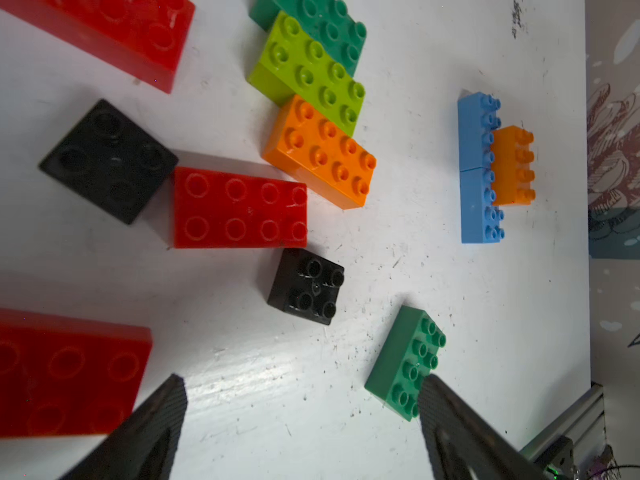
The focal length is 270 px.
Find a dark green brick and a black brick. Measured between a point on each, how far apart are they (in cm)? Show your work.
Dark green brick: pixel (405, 361), depth ≈ 18.1 cm
Black brick: pixel (307, 287), depth ≈ 13.9 cm
Gap in the image plane ≈ 8.6 cm
Depth gap = 18.1 - 13.9 = 4.2 cm
Distance = √(gap in the image plane² + depth gap²) = √(8.6² + 4.2²) = 9.6 cm
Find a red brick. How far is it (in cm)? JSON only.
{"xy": [22, 370], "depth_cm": 8.3}
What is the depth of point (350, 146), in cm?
15.6
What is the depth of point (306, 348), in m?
0.162
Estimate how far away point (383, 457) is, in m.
0.194
